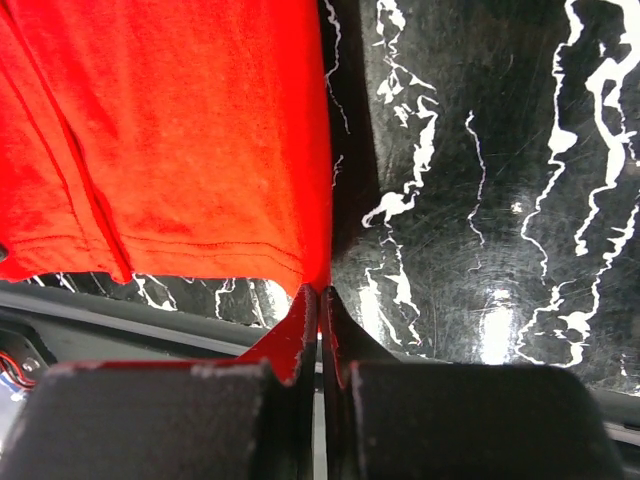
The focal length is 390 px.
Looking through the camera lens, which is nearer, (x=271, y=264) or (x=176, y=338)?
(x=271, y=264)

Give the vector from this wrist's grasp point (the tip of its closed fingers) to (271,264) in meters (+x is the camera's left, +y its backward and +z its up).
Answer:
(0.022, -0.025, 0.010)

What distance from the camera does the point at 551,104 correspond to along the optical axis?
4.36 inches

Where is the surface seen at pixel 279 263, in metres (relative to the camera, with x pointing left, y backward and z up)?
(0.019, -0.171, -0.008)

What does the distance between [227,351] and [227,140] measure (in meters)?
0.146

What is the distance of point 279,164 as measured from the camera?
0.481 feet

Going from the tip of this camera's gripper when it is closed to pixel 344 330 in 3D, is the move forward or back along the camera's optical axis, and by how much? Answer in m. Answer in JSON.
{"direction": "back", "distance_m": 0.051}

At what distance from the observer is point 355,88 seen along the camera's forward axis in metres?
0.129

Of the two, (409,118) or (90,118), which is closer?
(409,118)

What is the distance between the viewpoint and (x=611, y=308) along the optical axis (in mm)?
135

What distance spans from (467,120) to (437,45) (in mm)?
24

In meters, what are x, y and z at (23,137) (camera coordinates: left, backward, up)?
(0.149, -0.192, 0.053)

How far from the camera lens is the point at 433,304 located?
164mm

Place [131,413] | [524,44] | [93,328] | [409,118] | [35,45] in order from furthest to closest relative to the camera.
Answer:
[93,328] → [35,45] → [409,118] → [524,44] → [131,413]

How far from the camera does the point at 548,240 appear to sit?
0.131 metres

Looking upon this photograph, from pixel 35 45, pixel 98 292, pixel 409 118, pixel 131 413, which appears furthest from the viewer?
pixel 98 292

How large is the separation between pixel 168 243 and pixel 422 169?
125 millimetres

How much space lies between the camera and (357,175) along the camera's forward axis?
0.146m

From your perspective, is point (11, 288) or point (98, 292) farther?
point (11, 288)

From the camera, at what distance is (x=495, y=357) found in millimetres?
166

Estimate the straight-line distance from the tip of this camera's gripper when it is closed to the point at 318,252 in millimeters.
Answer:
16

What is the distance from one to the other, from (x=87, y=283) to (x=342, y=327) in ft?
0.757

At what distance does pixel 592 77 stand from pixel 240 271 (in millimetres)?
150

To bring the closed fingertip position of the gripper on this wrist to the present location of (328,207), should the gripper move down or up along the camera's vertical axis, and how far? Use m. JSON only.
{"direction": "up", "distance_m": 0.033}

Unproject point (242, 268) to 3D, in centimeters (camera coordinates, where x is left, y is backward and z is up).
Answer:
(3.8, -18.4, -1.1)

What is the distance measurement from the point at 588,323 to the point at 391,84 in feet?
0.365

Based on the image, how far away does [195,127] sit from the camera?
0.154m
